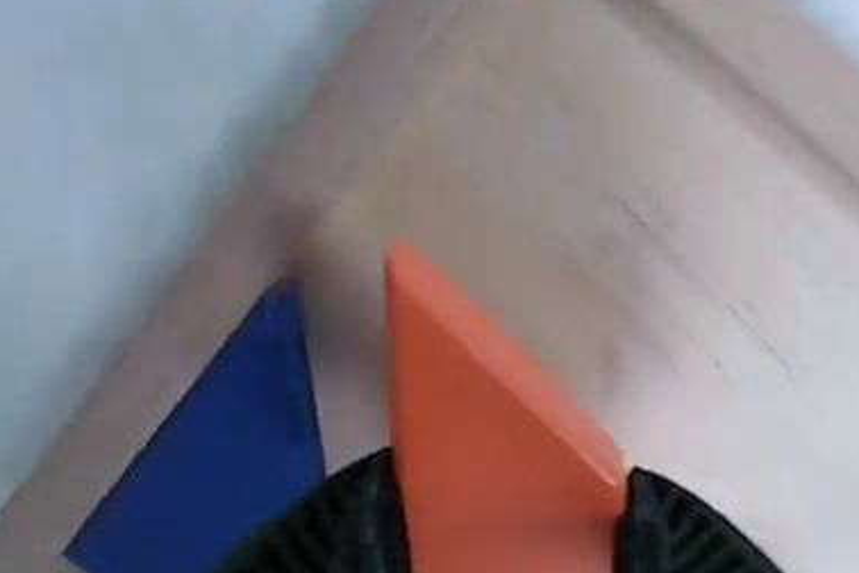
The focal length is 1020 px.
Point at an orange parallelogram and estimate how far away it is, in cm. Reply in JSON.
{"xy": [487, 403], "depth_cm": 11.1}
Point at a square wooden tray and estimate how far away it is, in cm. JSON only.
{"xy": [846, 128], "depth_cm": 12.6}
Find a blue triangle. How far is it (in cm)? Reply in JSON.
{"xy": [221, 474], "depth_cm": 13.8}
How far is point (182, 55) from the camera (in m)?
0.13
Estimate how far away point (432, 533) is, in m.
0.12
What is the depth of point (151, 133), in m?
0.13
